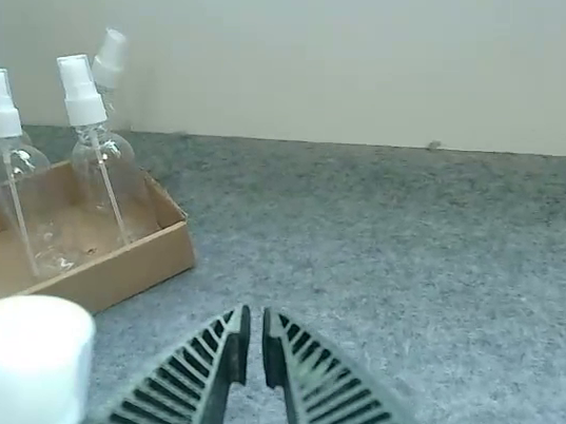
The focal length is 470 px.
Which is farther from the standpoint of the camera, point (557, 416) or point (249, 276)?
point (249, 276)

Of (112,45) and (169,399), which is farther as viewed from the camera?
(112,45)

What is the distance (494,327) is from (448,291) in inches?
1.45

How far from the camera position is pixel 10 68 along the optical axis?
535mm

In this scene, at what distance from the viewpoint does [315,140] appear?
0.491 meters

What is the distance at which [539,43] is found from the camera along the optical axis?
388 mm

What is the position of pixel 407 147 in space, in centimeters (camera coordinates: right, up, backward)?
(12.3, 6.4, -47.0)

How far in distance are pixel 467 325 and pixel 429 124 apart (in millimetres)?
223

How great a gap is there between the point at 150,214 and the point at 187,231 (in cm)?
6.2

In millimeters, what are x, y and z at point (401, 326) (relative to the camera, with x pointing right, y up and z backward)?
(73, -71, -292)

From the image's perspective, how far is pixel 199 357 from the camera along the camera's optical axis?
0.103 m

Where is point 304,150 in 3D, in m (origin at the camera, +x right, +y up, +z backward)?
(0.021, 0.062, -0.479)

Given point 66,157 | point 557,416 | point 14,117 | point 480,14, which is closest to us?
point 557,416

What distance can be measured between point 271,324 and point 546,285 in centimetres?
26.4

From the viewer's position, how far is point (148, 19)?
18.14 inches

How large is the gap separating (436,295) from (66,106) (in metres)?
0.265

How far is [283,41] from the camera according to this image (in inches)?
17.32

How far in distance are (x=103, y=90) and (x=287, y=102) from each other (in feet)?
0.583

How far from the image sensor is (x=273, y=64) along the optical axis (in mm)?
455

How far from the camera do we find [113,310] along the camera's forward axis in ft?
1.055

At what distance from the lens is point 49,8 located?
48.0 centimetres

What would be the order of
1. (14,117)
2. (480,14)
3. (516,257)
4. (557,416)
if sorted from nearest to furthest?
(557,416) → (14,117) → (516,257) → (480,14)

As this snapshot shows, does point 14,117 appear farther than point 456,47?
No
